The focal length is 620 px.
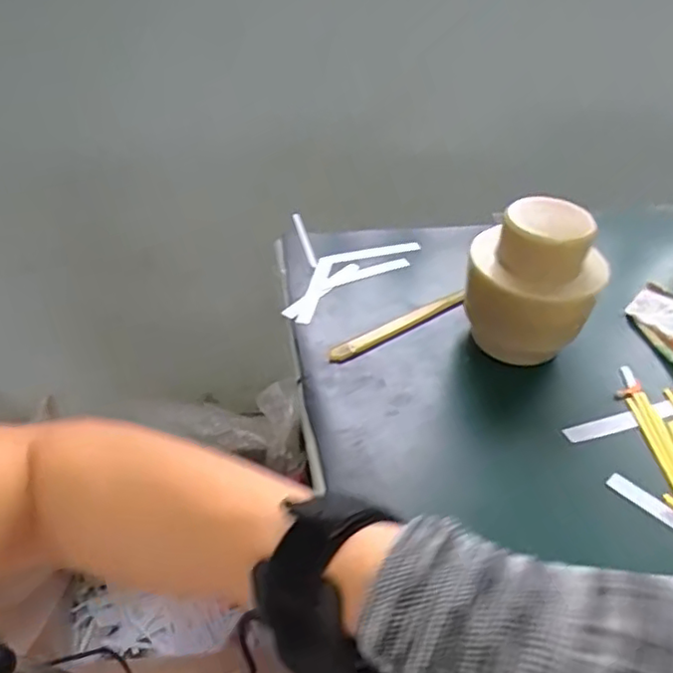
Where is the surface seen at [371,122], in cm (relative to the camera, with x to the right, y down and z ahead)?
(8.4, -50.8, 149.0)

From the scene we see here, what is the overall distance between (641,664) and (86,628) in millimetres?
930

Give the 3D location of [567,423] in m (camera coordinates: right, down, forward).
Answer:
(0.189, 0.071, 0.507)

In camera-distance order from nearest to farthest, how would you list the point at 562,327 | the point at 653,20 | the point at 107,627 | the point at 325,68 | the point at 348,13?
1. the point at 562,327
2. the point at 107,627
3. the point at 348,13
4. the point at 325,68
5. the point at 653,20

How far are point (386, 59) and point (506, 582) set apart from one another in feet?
4.552

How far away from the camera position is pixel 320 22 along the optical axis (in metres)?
1.179

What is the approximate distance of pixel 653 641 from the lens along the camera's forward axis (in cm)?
15.0

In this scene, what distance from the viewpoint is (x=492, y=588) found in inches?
6.94

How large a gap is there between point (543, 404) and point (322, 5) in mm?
915

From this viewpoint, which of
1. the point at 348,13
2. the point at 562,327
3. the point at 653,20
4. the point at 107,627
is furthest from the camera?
the point at 653,20

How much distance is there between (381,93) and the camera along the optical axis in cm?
140.7

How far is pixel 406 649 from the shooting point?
17.5 centimetres

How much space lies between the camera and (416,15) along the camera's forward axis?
125.9 centimetres

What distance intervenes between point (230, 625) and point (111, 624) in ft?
0.565

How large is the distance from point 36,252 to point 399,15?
34.67 inches

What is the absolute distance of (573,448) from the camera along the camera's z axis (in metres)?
0.490

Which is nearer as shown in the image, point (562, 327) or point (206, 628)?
point (562, 327)

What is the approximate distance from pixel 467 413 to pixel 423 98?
1128 millimetres

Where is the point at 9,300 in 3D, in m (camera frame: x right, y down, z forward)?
(-0.727, -0.080, 1.374)

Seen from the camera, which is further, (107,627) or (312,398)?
(107,627)

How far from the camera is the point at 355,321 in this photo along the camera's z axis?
0.619 meters

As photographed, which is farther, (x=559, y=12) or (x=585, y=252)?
(x=559, y=12)

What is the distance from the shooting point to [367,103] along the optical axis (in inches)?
57.12
